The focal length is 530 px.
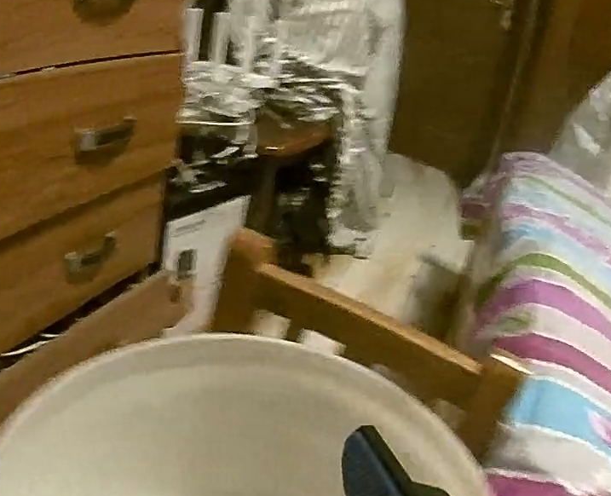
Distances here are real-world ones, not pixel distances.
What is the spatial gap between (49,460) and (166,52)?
0.606 m

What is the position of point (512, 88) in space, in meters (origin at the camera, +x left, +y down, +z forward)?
(-1.051, -0.785, 2.357)

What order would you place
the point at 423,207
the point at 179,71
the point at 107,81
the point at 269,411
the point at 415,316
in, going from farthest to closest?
the point at 423,207, the point at 415,316, the point at 179,71, the point at 107,81, the point at 269,411

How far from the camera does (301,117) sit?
1.222 meters

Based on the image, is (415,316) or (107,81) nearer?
(107,81)

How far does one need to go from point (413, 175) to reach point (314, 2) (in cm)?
138.4

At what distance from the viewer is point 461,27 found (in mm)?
2411

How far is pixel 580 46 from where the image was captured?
179.9 centimetres

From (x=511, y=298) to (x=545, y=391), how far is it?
17.1 centimetres

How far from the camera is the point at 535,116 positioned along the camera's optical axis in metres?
1.983

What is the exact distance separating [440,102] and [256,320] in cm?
243.8

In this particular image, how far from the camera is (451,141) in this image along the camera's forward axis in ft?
8.659

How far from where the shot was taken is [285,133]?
1098 millimetres

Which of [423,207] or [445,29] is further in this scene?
[445,29]

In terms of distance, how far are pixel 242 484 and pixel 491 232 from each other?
0.645m

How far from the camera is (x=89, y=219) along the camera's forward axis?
671mm

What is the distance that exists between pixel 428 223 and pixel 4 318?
1.689m

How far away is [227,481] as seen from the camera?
1.102ft

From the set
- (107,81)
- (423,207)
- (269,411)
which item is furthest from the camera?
(423,207)

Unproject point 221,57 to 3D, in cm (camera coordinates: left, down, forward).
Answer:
(18.3, -46.8, 121.3)

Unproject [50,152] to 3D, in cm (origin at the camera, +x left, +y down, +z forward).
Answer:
(28.4, -11.6, 54.2)

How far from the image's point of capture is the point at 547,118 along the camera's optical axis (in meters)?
1.966

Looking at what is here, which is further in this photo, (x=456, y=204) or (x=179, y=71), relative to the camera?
(x=456, y=204)
